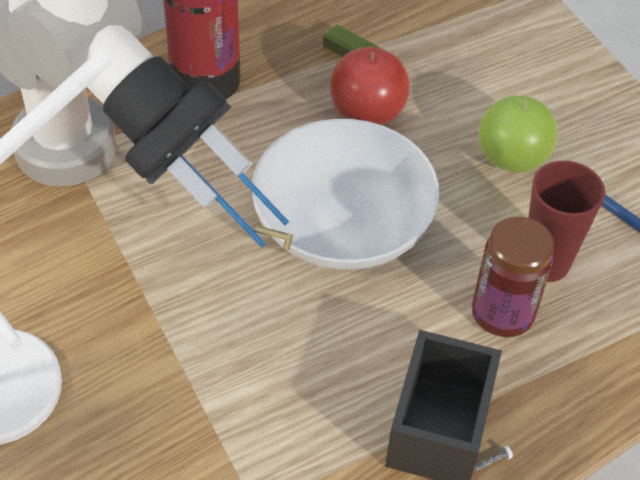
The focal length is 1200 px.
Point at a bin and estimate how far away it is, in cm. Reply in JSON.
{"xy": [442, 408], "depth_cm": 106.7}
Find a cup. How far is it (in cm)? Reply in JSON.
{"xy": [566, 196], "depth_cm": 113.1}
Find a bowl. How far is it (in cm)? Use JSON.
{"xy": [347, 192], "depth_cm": 121.6}
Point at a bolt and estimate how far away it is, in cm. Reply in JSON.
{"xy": [496, 457], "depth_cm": 103.4}
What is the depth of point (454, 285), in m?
1.154
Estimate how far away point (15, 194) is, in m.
1.207
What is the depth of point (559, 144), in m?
1.270
